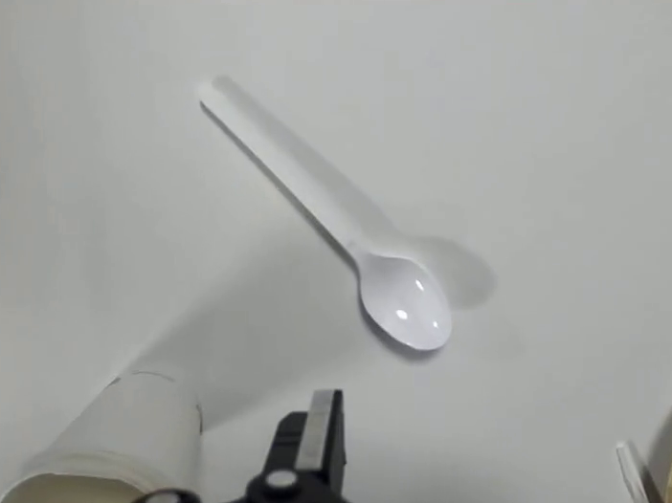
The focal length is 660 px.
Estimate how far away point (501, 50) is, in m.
0.296
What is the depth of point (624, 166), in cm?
32.2
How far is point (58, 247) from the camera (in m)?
0.327
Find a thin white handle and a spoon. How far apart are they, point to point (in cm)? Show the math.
Thin white handle: at (320, 186), depth ≈ 31.9 cm
Spoon: at (405, 301), depth ≈ 32.9 cm
Difference in the image plane ≈ 6.9 cm
Depth difference = 32.9 − 31.9 = 1.0 cm
Distance = √(difference in the image plane² + depth difference²) = √(6.9² + 1.0²) = 7.0 cm
